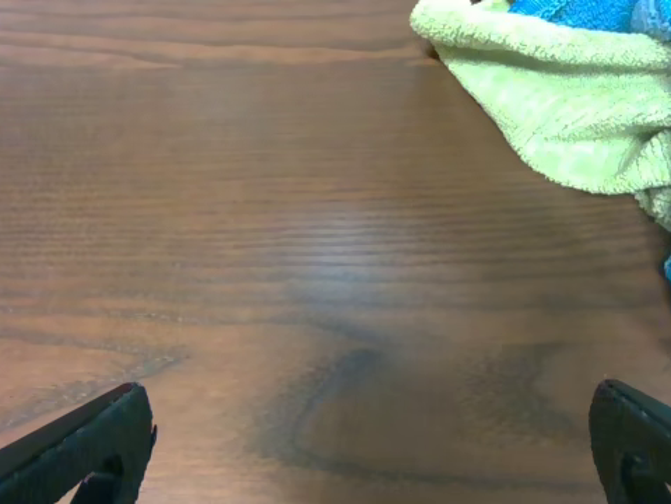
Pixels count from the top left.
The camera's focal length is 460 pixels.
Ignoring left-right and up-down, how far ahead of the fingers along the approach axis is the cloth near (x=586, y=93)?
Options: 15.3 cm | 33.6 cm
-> 15.3 cm
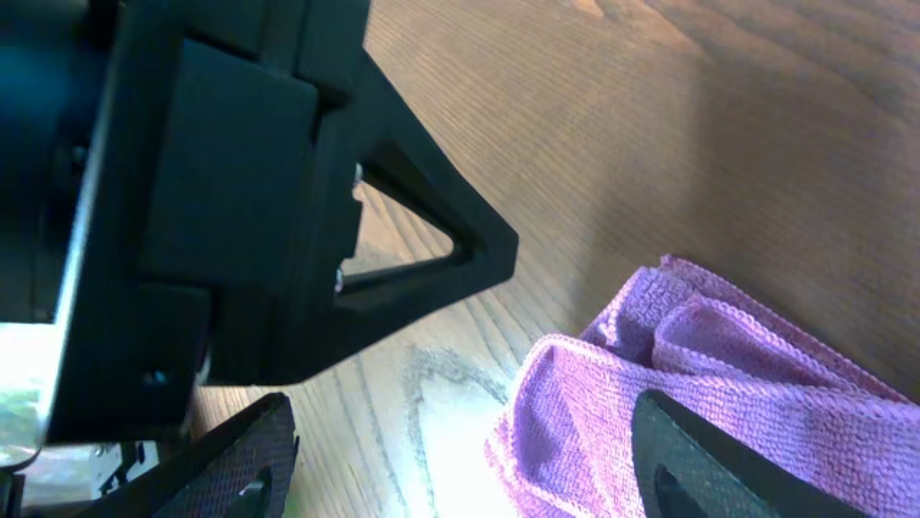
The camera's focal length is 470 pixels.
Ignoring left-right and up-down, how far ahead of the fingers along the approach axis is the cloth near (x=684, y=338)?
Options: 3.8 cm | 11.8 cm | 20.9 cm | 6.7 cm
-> 6.7 cm
